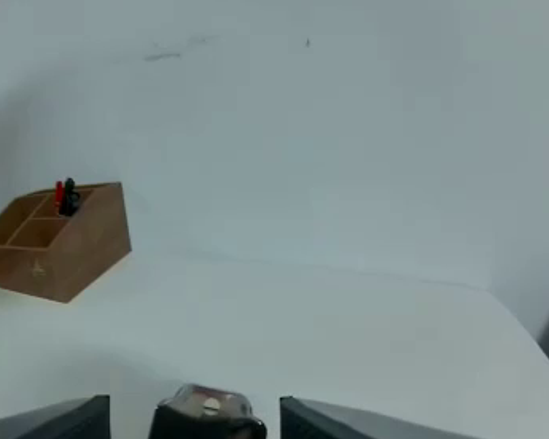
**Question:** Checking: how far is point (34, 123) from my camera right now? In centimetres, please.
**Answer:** 28.9 centimetres

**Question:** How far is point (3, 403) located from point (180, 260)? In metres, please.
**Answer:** 0.295 metres

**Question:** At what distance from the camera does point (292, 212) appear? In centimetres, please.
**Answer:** 34.8 centimetres

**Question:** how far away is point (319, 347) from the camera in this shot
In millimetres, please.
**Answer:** 222 millimetres

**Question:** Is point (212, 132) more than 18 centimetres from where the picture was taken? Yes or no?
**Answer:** yes

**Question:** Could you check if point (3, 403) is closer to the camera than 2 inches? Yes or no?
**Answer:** no

